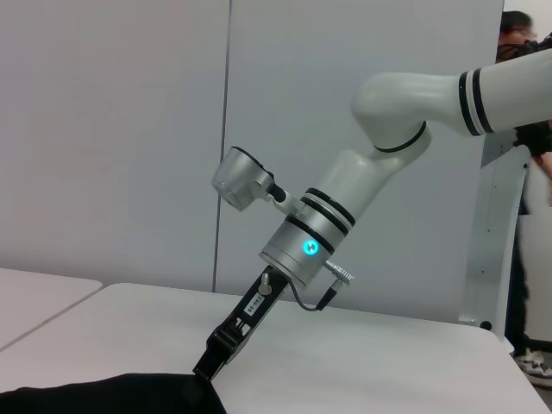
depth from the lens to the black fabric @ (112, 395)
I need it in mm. About 477mm.
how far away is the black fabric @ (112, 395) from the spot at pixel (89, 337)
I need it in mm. About 161mm.
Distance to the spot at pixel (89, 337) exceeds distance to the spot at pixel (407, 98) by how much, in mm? About 153mm.
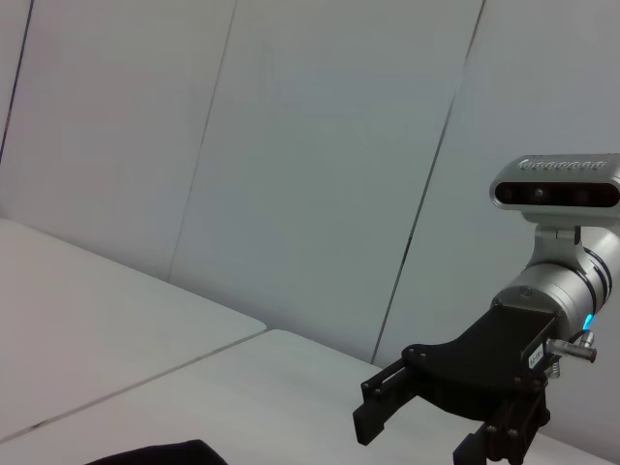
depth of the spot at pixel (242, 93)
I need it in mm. About 954mm.
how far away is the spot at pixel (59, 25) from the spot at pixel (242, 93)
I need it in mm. About 378mm.
